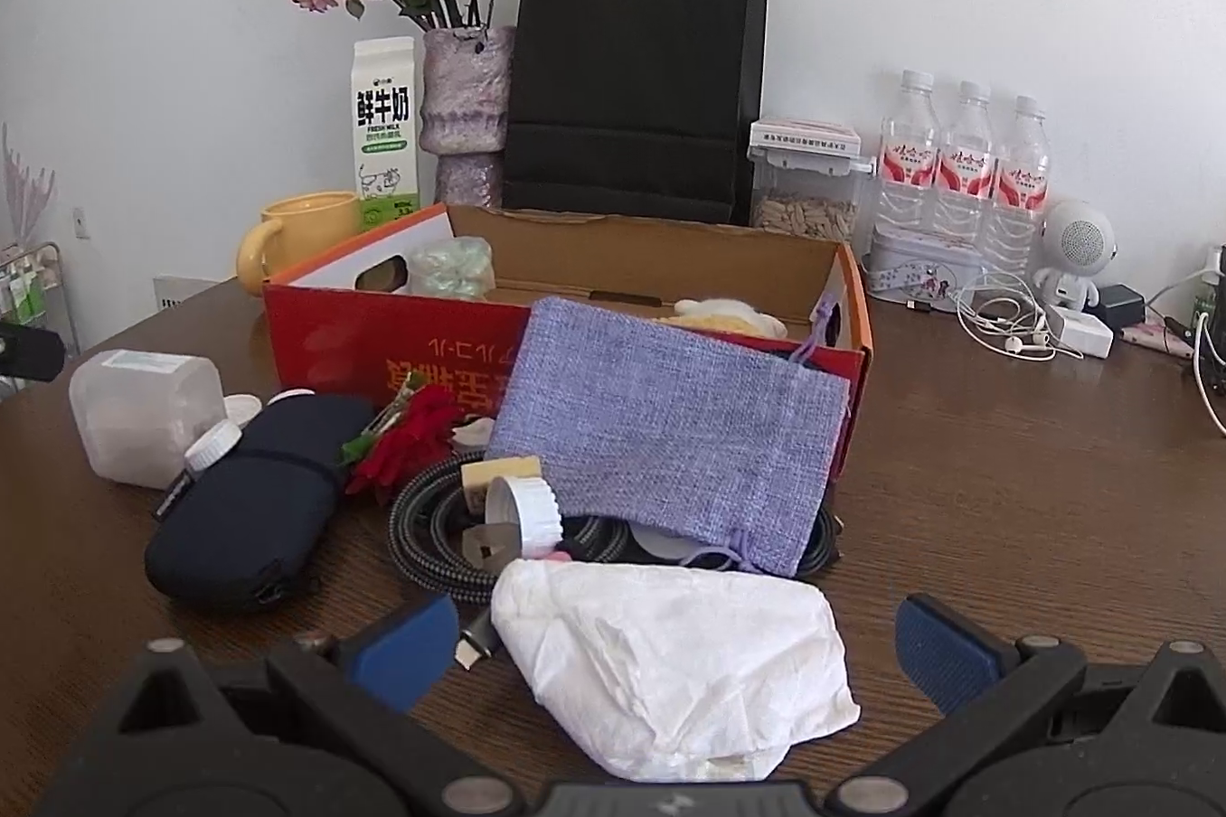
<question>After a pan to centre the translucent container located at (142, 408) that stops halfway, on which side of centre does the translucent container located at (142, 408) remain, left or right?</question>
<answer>Left</answer>
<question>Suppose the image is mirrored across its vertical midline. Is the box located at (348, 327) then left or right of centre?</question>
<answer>Right</answer>
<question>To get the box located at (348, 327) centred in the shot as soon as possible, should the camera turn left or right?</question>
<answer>Left</answer>
